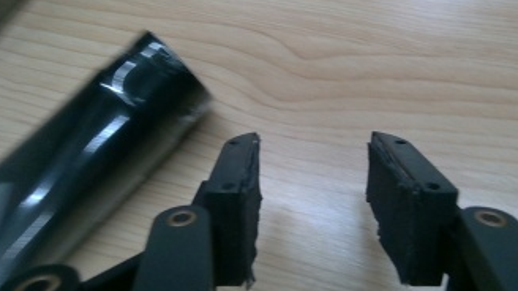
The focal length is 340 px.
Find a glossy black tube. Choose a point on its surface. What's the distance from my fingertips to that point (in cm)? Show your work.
Where the fingertips would meet: pixel (312, 160), depth ≈ 11.2 cm
Glossy black tube: pixel (49, 192), depth ≈ 11.1 cm
Ahead = object depth − fingertip depth = 11.1 − 11.2 = -0.1 cm
Right of the fingertips ≈ -8.6 cm
Down from the fingertips ≈ 1.0 cm
Straight-line distance = √(ahead² + right² + down²) = √((-0.1)² + (-8.6)² + 1.0²) = 8.7 cm
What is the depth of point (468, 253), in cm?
6.3
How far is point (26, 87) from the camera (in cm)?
17.3
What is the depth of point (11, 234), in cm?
10.6
